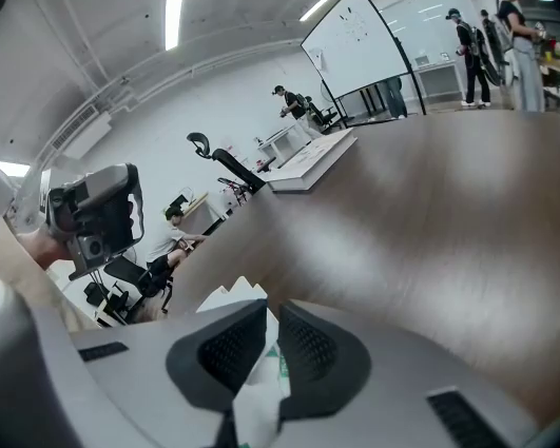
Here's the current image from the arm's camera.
Checking: how far is the spot at (372, 300) from my camera right now? About 0.13 meters.
Give me the depth of the spot at (179, 132). About 2.53 meters.
Estimate how far the spot at (179, 132) lies from the spot at (228, 247) in the physical scene. About 3.38 meters.
how far behind the spot at (161, 215), depth-wise, is the spot at (307, 82)? About 1.13 meters.
